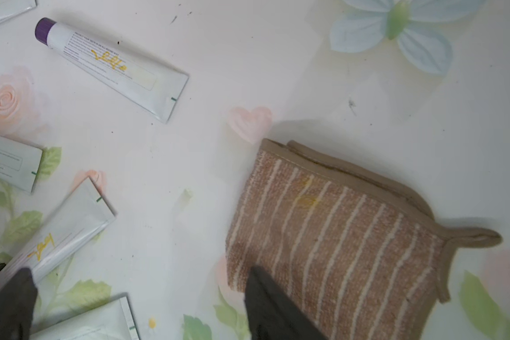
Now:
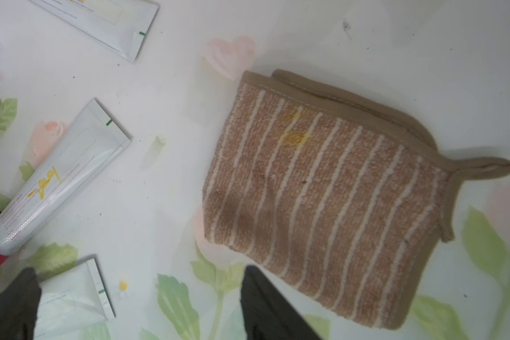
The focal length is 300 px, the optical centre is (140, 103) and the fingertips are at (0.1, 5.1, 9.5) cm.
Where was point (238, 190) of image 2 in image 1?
[257, 243]
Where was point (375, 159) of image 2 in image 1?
[378, 225]
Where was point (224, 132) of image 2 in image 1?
[245, 191]
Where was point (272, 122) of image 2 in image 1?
[287, 187]
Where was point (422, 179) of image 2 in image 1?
[420, 244]
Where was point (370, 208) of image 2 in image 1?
[374, 267]
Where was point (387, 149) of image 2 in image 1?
[388, 216]
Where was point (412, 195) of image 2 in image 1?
[412, 258]
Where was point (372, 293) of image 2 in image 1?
out of view
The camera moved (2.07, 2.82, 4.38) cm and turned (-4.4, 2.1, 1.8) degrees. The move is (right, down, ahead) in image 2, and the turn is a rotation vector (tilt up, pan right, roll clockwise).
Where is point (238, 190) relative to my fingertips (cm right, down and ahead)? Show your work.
Match in image 1: (257, 243)
Lens distortion: small, but non-square pixels can throw off triangulation
Depth by eye ≈ 22.1 cm
Right of the camera ≈ 7.2 cm
Down from the camera ≈ 5.9 cm
Offset = (right, down, depth) - fingertips = (7.2, 5.9, 22.1) - (0.1, 5.1, 9.5) = (7.1, 0.8, 12.6) cm
Is that point where the fingertips would close? no
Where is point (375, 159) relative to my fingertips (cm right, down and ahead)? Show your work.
Match in image 1: (378, 225)
Lens distortion: small, but non-square pixels can throw off triangulation
Depth by eye ≈ 19.3 cm
Right of the camera ≈ 15.2 cm
Down from the camera ≈ 3.4 cm
Offset = (right, down, depth) - fingertips = (15.2, 3.4, 19.3) - (0.1, 5.1, 9.5) = (15.1, -1.7, 9.8) cm
Is that point where the fingertips would close? no
